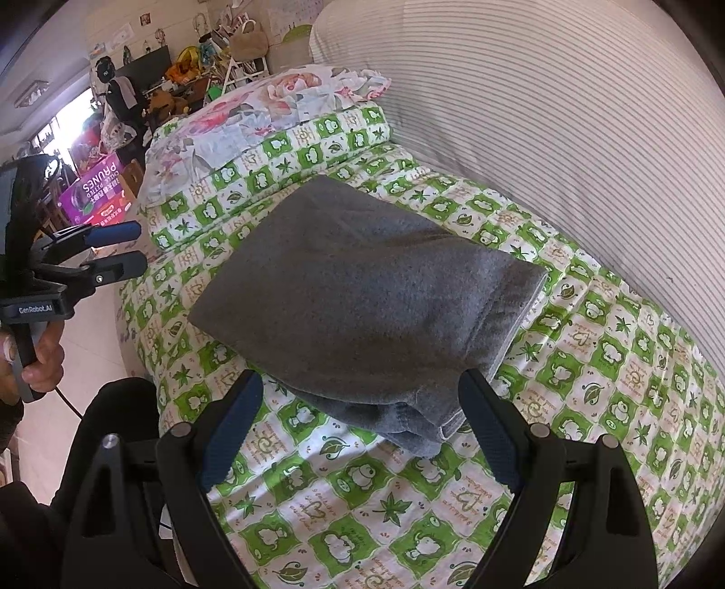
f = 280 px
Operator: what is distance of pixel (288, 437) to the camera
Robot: Its depth is about 21.9 cm.
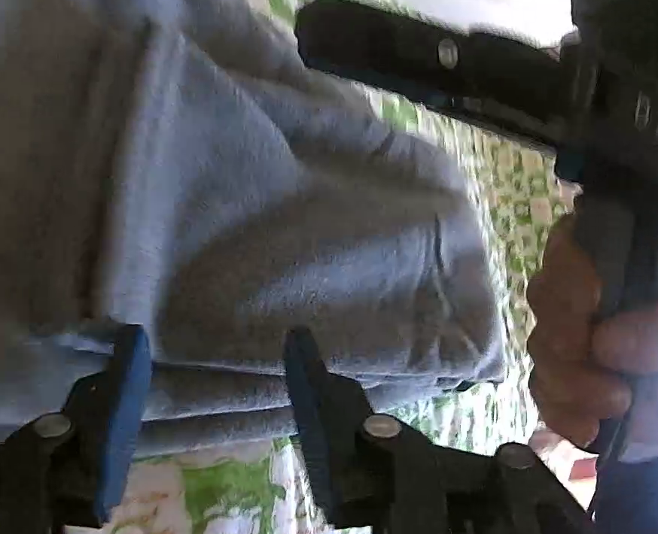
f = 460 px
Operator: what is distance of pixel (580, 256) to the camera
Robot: Its depth is about 12.3 cm.
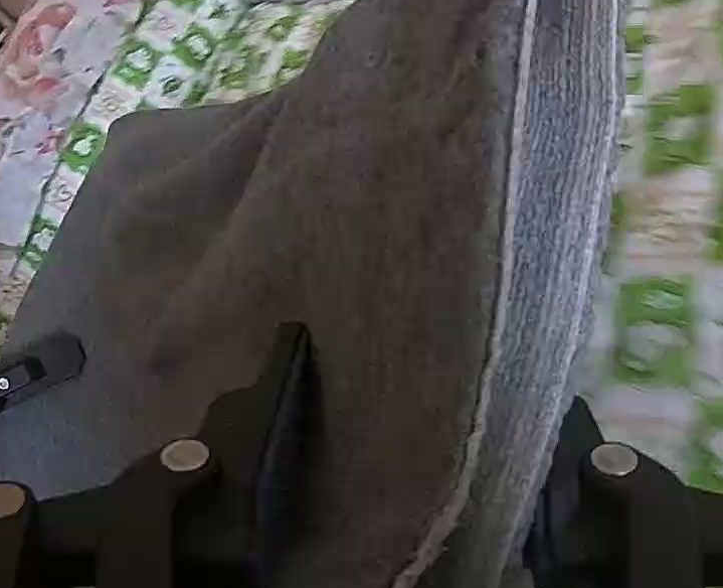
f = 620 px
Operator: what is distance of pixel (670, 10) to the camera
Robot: Its depth is about 26.0 cm.
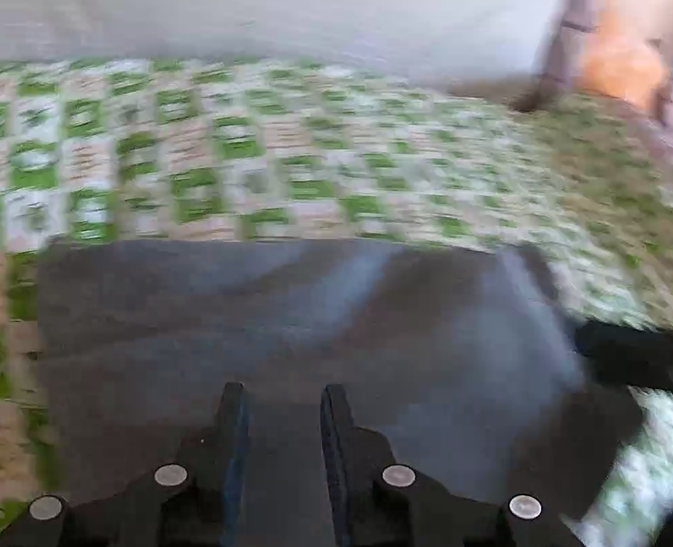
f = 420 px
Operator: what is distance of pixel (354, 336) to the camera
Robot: Its depth is about 19.1 cm.
